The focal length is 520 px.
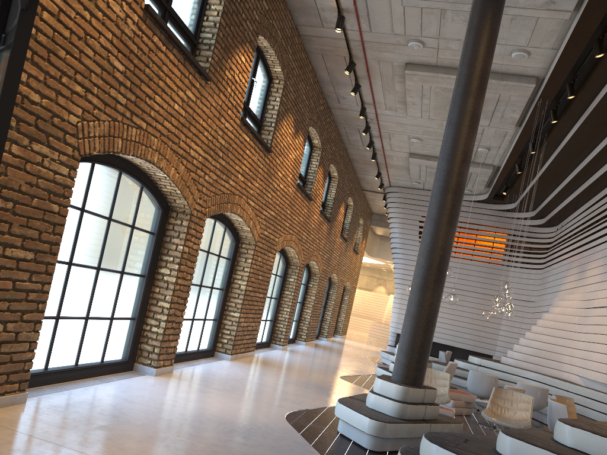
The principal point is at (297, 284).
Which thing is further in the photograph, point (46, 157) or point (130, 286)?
point (130, 286)

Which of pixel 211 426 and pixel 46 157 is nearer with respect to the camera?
pixel 46 157

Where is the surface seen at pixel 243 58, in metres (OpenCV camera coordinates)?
(-0.77, -3.22, 7.47)

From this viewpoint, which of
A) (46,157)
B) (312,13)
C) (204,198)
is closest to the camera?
(46,157)

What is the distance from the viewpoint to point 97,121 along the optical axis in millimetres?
4774

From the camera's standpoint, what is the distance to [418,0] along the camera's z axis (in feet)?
24.9

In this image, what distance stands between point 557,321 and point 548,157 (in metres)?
3.91

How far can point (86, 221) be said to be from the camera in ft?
18.0

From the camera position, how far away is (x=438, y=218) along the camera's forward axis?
6.05 m

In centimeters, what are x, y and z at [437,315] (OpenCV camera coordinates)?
(163, 37, 608)

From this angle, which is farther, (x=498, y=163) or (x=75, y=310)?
(x=498, y=163)

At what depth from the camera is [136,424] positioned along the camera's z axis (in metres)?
4.67

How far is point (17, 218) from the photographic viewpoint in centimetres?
408

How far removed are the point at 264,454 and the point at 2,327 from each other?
2.41 m

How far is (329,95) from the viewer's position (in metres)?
12.1

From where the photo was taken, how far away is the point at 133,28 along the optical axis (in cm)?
496

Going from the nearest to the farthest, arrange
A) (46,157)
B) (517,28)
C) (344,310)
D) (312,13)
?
(46,157), (517,28), (312,13), (344,310)

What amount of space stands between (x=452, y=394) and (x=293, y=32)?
6.98 metres

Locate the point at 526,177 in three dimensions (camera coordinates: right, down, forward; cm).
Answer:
(625, -291, 1428)

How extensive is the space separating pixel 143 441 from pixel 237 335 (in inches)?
216

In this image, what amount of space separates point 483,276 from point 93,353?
576 inches

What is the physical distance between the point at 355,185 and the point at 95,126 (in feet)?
48.8

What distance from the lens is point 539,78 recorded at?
9292 millimetres
